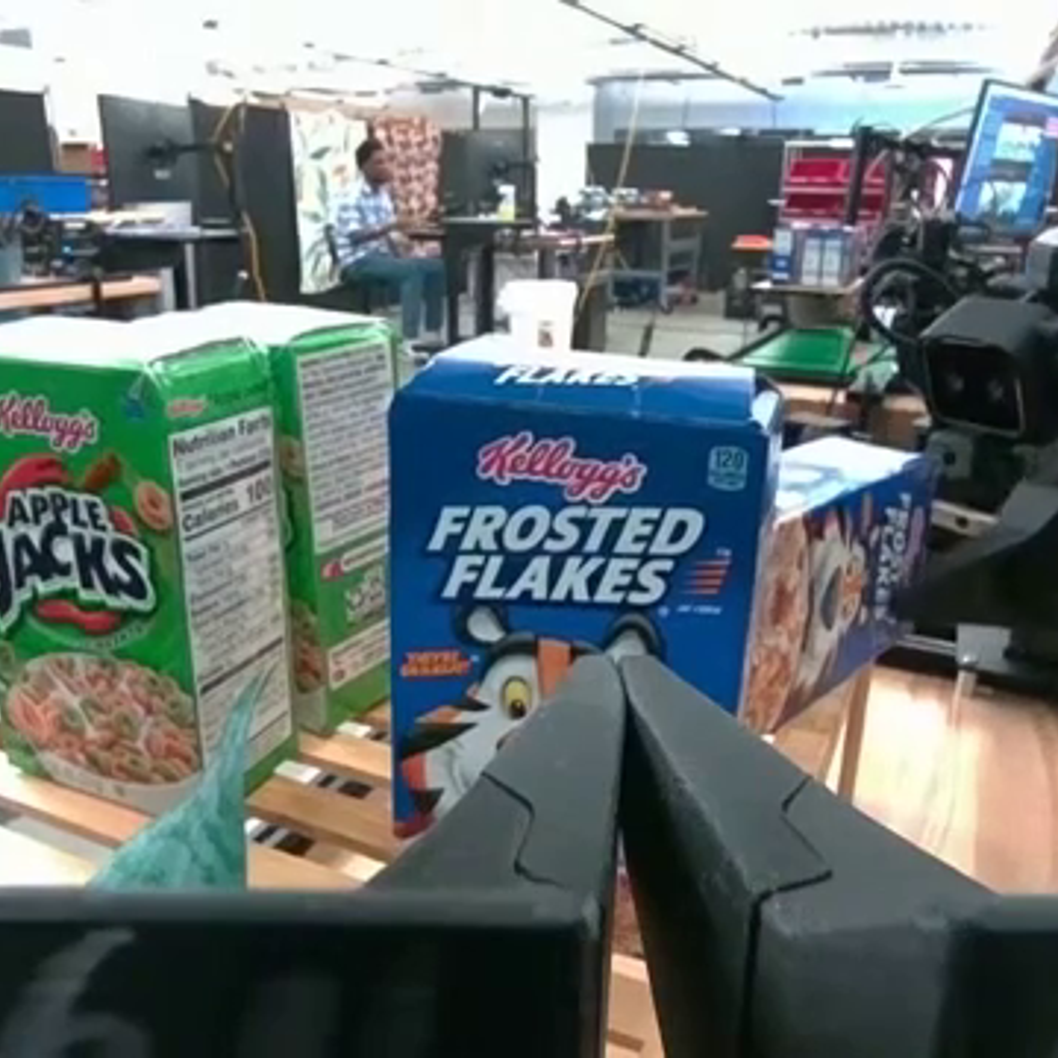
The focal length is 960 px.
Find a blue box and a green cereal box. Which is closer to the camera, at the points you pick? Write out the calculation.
Blue box: pixel (580, 459), depth ≈ 18.2 cm
Green cereal box: pixel (104, 412), depth ≈ 22.0 cm
Comparison: 18.2 < 22.0
Answer: blue box
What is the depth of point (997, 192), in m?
2.579
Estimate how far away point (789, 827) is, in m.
0.066
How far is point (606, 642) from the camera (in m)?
0.191
